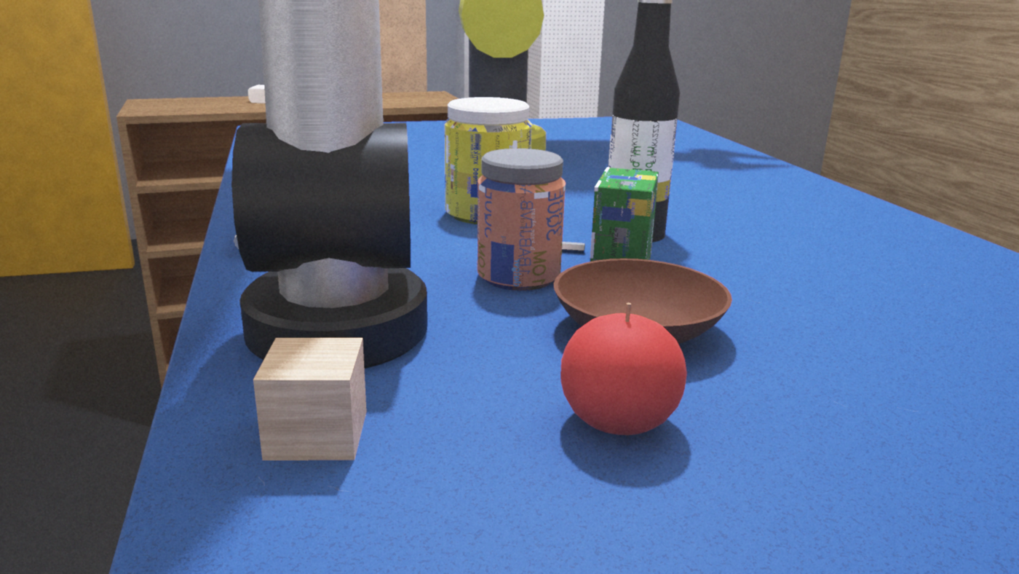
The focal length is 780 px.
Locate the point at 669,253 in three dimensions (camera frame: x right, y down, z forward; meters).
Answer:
(0.148, -0.031, 0.713)

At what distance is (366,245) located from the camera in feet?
1.56

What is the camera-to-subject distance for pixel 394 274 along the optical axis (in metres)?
0.55

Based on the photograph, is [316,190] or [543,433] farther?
[316,190]

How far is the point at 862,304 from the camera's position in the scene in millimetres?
610

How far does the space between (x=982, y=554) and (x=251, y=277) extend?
0.53 m

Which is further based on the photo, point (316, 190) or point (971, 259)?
point (971, 259)

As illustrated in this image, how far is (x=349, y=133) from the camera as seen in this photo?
46.7 centimetres

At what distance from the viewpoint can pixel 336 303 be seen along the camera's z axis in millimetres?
495

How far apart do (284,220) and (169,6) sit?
9.312ft

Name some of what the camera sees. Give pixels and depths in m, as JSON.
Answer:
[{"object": "bottle", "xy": [648, 105], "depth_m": 0.689}, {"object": "block", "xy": [311, 399], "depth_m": 0.388}]

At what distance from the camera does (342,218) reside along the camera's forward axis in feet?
1.52

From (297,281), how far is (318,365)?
0.364 feet

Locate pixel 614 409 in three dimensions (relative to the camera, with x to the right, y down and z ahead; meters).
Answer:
(0.054, 0.063, 0.400)

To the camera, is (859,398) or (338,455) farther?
(859,398)

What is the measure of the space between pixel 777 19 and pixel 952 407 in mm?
3691

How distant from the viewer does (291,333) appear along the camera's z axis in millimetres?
475

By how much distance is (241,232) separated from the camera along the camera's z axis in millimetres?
459
